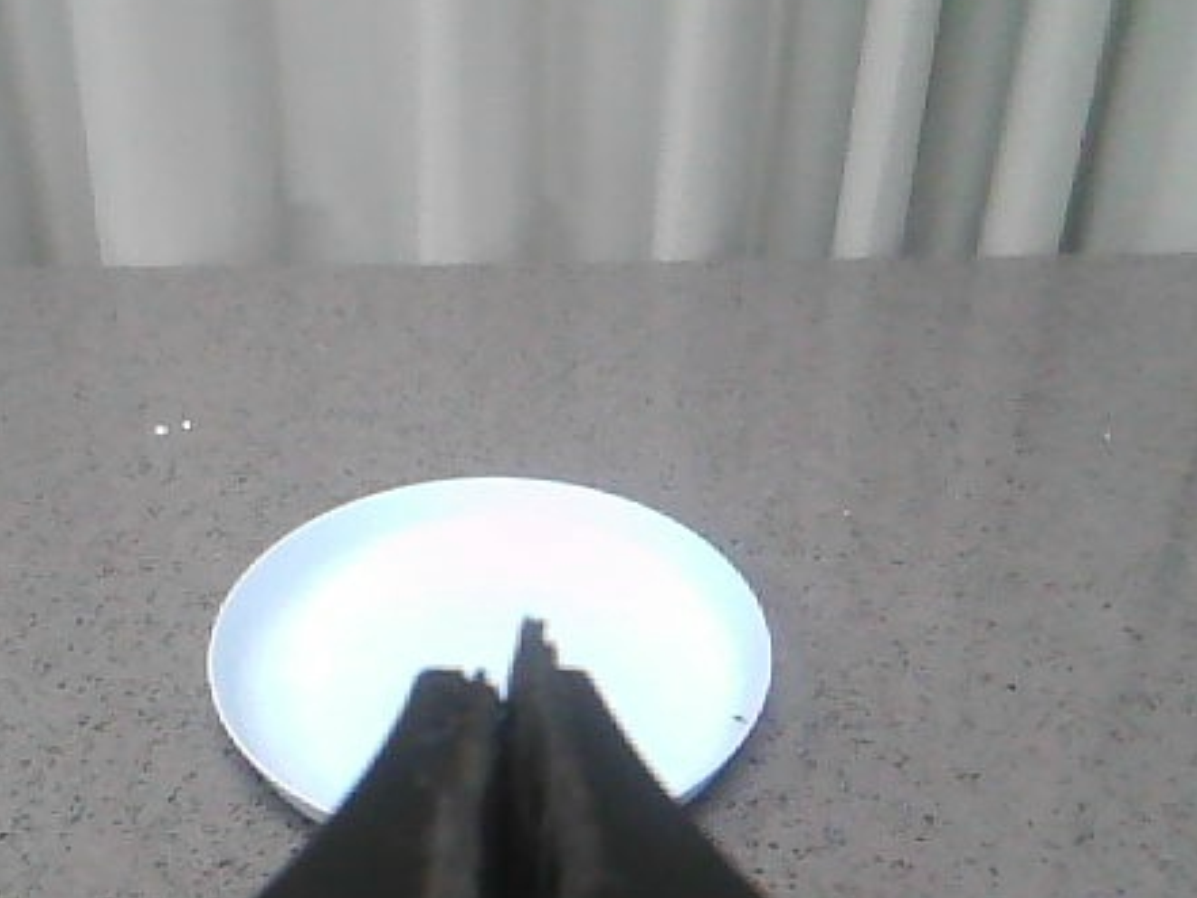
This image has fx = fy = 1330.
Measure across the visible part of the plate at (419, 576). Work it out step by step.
True span ≈ 18.4 cm
Edge pixels: (209, 656), (767, 627)
Span in pixels = √((767 - 209)² + (656 - 627)²) = 559 px
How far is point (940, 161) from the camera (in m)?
0.748
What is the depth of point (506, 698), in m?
0.126
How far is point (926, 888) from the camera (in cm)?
37.5
